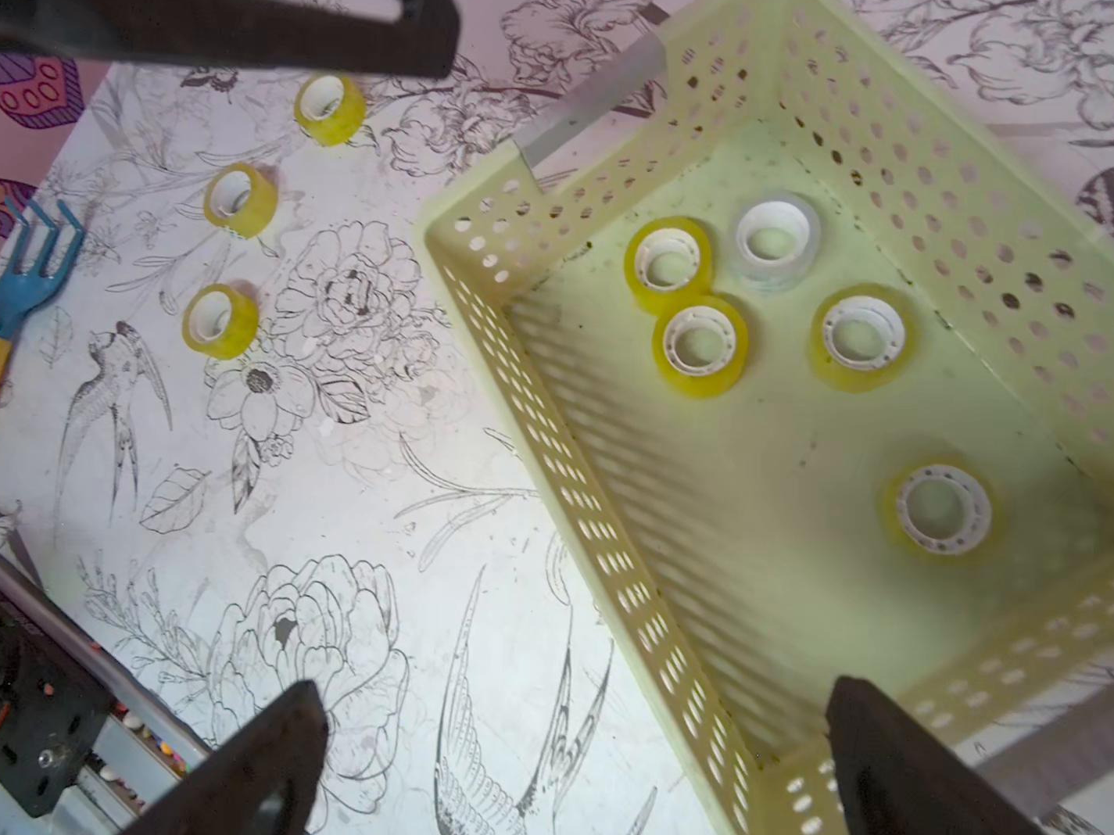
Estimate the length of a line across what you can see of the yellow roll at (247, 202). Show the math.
Real size ≈ 5.5 cm
Endpoints: (208, 185), (273, 214)
Size in the image = √((273 - 208)² + (214 - 185)²) = 71 px
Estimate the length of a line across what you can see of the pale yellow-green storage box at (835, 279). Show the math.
Real size ≈ 29.4 cm
Endpoints: (691, 4), (1047, 685)
Size in the image = √((1047 - 691)² + (685 - 4)²) = 768 px
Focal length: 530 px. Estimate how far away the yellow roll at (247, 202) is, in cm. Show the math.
Depth = focal length · real size / size in the image = 530 · 5.5 / 71 = 41.1 cm
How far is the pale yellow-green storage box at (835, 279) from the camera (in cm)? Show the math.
Depth = focal length · real size / size in the image = 530 · 29.4 / 768 = 20.3 cm
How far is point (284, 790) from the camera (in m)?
0.09
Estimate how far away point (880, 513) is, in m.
0.25
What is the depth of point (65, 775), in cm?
31.3
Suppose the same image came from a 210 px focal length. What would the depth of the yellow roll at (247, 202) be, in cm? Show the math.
Depth = focal length · real size / size in the image = 210 · 5.5 / 71 = 16.3 cm
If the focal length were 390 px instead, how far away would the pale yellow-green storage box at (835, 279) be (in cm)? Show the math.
Depth = focal length · real size / size in the image = 390 · 29.4 / 768 = 14.9 cm
